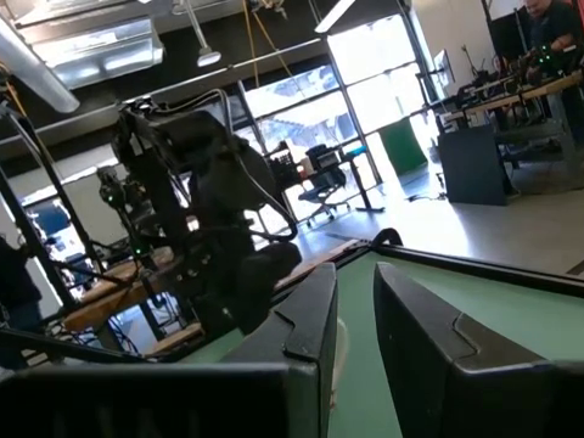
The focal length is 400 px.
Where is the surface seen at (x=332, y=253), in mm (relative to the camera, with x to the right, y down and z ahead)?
(96, 79, 901)

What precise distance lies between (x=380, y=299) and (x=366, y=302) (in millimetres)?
574

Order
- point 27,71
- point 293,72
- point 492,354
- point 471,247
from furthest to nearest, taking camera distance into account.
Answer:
point 293,72, point 27,71, point 471,247, point 492,354

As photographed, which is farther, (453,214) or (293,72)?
(293,72)

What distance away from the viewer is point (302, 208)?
3731 millimetres

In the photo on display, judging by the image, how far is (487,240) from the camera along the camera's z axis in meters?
2.35

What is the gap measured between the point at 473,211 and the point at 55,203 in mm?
3336

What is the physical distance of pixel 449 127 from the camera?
10.661 ft

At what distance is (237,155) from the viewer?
1.277ft

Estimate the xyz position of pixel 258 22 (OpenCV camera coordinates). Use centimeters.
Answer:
(-31.6, -190.9, 384.5)

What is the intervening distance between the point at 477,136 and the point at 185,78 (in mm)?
2684

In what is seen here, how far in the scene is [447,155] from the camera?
3143 mm

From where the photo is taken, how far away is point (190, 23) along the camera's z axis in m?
3.72

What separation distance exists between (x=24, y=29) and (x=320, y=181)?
247.8 cm

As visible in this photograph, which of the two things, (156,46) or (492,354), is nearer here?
(492,354)

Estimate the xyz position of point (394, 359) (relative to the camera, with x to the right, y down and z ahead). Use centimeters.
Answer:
(2.3, 3.1, 8.5)

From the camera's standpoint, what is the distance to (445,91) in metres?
3.57

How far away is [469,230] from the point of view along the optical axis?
8.587 feet

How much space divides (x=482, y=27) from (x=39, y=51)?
3.65 meters

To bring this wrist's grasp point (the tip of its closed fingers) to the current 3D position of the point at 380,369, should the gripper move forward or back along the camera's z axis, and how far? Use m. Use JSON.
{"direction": "forward", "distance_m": 0.355}

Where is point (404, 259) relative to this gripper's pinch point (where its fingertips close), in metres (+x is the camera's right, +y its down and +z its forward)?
(0.203, 0.063, 0.656)

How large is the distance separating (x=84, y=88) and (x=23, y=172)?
91.9 cm

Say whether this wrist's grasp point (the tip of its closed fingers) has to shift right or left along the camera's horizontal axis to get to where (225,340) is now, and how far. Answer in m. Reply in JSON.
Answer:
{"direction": "left", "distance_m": 0.140}

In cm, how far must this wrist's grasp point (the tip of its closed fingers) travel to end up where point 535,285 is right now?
48.6

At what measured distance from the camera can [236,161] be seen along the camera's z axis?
0.39m

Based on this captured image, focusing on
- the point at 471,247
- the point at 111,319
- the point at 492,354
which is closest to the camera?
the point at 492,354
